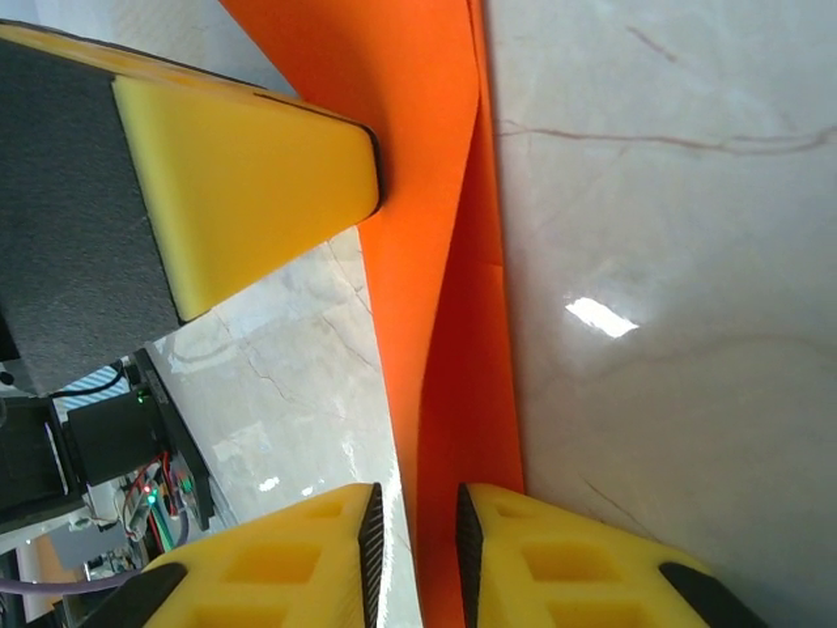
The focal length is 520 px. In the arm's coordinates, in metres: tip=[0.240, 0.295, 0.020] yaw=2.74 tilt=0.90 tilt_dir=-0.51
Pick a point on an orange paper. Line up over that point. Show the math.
Orange paper: at (399, 66)
Spot straight below the gripper: (429, 504)
Error right in the picture ~ -0.015 m
Error up in the picture ~ 0.074 m
Picture right, in the arm's axes = (cos(yaw), sin(yaw)) = (cos(2.74), sin(2.74)) = (-0.920, 0.391)
Picture up, in the arm's axes = (-sin(yaw), cos(yaw)) = (-0.391, -0.920)
Move = error right * picture right + error up * picture up = -0.015 * (-0.920, 0.391) + 0.074 * (-0.391, -0.920) = (-0.015, -0.074) m
New position = tip + move = (0.240, 0.295) + (-0.015, -0.074) = (0.225, 0.221) m
Length of the move = sqrt((-0.015)**2 + (-0.074)**2) = 0.076 m
Already lined up (within 0.02 m)? 0.076 >= 0.02, so no
